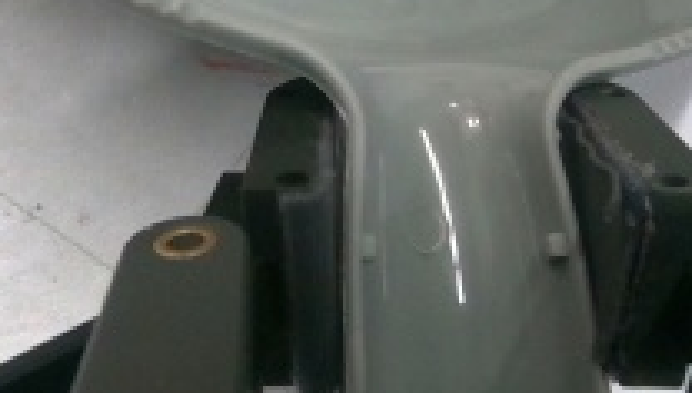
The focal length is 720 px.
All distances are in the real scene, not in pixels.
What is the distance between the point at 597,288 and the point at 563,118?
2.5 cm

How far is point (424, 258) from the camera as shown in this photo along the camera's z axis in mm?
87

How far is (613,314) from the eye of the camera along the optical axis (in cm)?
8.2

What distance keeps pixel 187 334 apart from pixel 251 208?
0.067 ft

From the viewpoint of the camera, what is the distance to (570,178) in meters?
0.095

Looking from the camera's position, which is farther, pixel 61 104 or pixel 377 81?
pixel 61 104

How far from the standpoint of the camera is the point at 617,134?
9.0 cm

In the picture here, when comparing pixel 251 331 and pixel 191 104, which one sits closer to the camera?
pixel 251 331

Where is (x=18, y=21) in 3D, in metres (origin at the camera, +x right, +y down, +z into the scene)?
(-0.054, -0.029, 0.123)

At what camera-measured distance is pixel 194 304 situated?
0.230ft

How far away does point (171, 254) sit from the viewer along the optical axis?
0.255 ft

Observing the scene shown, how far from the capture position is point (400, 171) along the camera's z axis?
9.3 cm

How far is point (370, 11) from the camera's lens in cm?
12.7

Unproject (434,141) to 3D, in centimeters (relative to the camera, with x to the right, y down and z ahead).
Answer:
(1.2, -0.7, 9.4)

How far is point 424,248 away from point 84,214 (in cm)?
5.9

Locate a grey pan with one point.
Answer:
(477, 4)

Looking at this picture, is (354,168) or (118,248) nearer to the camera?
(354,168)

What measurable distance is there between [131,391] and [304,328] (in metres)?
0.028
